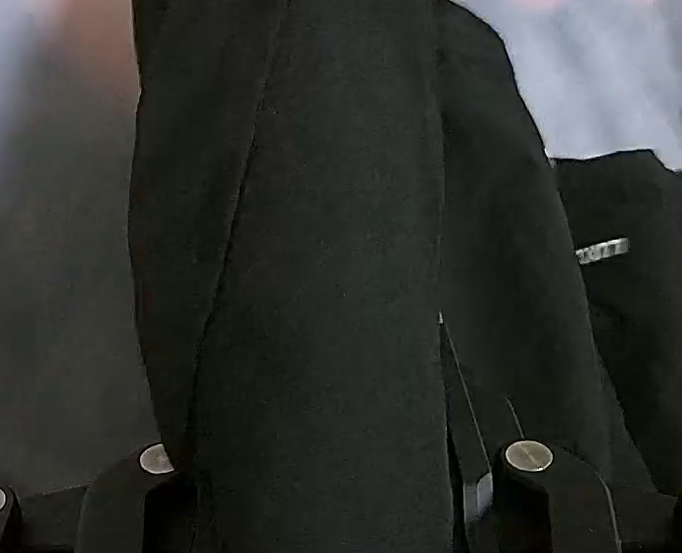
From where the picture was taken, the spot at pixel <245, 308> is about 7.9 cm away.
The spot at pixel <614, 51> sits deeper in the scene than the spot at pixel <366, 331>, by 56.5 cm.
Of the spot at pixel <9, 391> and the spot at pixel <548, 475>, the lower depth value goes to the spot at pixel <548, 475>.
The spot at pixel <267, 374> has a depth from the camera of 7.7 cm.
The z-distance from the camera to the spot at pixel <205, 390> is 7.9 cm.
